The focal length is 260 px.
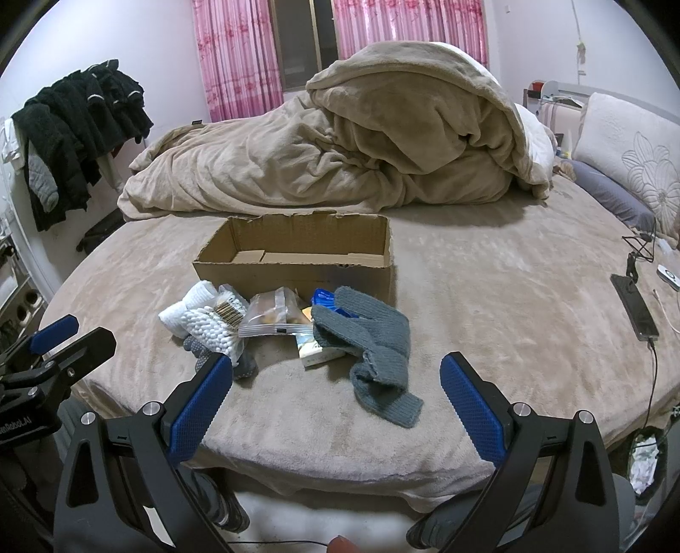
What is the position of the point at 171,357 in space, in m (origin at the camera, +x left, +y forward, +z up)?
(0.213, 0.282, -0.103)

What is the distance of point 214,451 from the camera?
218mm

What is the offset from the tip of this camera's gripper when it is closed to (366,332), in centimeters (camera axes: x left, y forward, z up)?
(-2.8, 11.0, -1.3)

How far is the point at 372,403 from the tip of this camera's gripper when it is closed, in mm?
121

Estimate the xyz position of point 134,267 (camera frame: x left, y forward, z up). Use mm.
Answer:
(449, 457, 26)

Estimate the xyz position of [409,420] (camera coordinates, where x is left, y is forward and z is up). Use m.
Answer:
(-0.068, 0.209, -0.130)

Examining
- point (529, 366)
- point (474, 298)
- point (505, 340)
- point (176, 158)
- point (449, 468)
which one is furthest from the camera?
point (176, 158)

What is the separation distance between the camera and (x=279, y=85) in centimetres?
221.9

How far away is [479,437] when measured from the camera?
67mm

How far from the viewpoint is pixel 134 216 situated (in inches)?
27.49

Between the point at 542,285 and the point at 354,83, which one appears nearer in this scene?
the point at 542,285

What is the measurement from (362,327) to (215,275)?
7.87 inches

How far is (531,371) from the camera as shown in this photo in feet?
0.71

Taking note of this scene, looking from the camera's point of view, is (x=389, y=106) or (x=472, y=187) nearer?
(x=389, y=106)

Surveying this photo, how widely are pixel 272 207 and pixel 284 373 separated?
0.40 m

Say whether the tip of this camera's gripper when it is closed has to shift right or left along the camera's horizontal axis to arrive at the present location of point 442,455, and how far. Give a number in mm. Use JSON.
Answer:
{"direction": "right", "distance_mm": 95}

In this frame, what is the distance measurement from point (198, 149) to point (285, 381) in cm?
67.4

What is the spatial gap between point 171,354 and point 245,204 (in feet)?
1.26

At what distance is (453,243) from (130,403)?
54.9 centimetres

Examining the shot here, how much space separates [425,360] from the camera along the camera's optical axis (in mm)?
255

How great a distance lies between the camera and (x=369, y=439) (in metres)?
0.21

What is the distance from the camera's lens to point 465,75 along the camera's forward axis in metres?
0.29

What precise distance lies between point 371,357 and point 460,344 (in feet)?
0.41

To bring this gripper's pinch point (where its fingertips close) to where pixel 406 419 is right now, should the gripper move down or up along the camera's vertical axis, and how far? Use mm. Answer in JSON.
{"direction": "down", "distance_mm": 92}

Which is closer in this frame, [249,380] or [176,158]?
[249,380]

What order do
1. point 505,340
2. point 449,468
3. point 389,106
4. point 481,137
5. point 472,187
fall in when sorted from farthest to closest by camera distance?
point 472,187 → point 481,137 → point 389,106 → point 505,340 → point 449,468

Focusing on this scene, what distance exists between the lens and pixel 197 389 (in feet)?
0.26
